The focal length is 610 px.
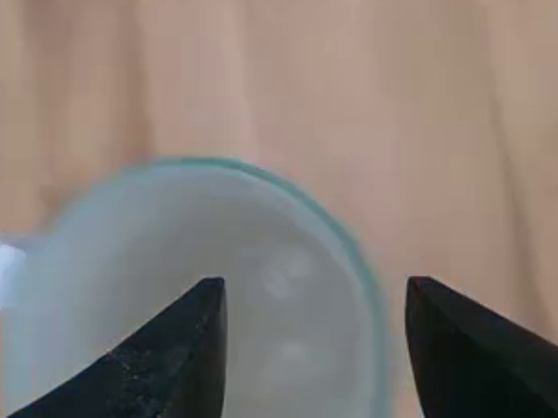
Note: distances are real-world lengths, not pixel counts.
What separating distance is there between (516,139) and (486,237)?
3.8 centimetres

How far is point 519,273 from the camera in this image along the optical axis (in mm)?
219

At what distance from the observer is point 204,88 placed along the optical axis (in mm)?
244

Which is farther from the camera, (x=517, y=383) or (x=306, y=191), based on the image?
(x=306, y=191)

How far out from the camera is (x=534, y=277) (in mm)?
218

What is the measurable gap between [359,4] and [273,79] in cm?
4.5

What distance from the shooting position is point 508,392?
7.1 cm

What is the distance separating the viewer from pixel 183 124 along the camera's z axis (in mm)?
243

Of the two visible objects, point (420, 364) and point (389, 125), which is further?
point (389, 125)

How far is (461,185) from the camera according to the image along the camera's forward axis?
22.5cm

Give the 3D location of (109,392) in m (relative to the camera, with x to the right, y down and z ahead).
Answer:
(-0.018, 0.020, 0.064)

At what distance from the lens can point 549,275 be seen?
0.217m

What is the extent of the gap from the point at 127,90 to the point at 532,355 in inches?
8.23

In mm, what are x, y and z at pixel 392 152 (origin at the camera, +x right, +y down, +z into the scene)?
(43, -22, 229)

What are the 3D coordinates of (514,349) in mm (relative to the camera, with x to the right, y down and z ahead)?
(29, 18, 76)

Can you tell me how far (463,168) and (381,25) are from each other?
0.064 metres

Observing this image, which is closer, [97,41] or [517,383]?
[517,383]

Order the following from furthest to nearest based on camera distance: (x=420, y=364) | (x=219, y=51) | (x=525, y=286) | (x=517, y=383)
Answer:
(x=219, y=51)
(x=525, y=286)
(x=420, y=364)
(x=517, y=383)

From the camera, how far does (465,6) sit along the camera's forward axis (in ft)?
0.755

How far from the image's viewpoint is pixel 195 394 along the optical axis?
0.078 m

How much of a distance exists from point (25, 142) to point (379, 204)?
5.93 inches

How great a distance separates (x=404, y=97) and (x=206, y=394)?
0.171m

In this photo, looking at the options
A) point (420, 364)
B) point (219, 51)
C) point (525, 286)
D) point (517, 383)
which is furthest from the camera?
point (219, 51)
